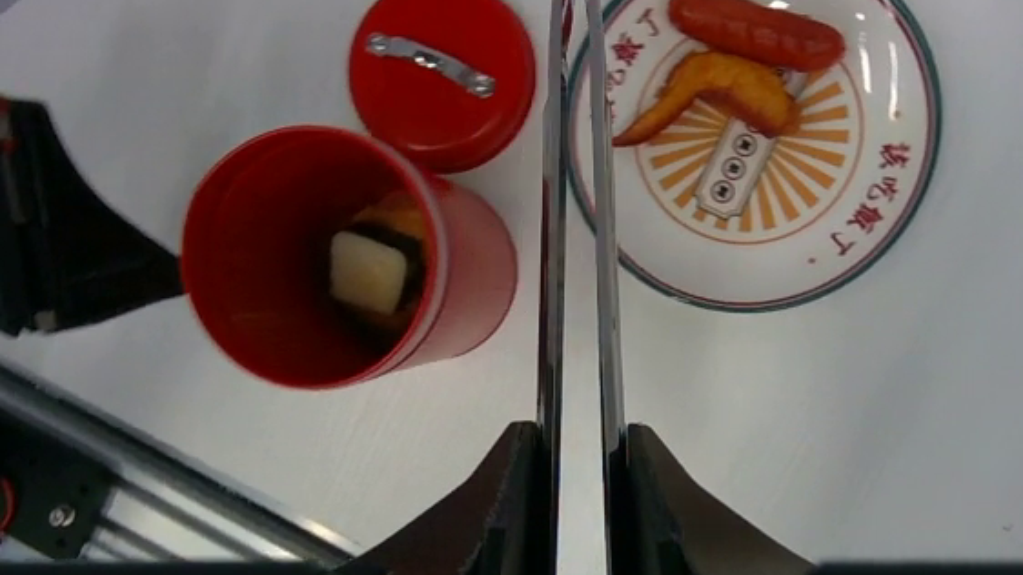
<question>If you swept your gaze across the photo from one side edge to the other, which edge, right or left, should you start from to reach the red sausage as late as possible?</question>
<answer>Left.</answer>
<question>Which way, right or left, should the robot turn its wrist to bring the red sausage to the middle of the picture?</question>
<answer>Right.</answer>
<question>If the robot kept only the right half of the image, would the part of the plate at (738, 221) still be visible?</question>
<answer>Yes.</answer>
